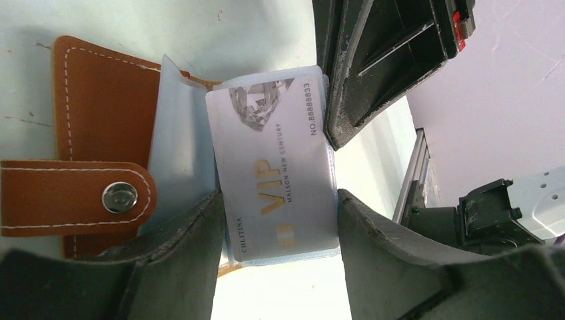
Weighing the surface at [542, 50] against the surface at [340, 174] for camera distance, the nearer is the surface at [340, 174].
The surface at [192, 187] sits 12.8 cm from the camera.
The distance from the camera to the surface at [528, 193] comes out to 33.2 cm.
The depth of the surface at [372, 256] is 8.6 cm.
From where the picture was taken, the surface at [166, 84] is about 12.5 cm away.
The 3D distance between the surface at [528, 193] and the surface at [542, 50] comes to 34.7 cm.
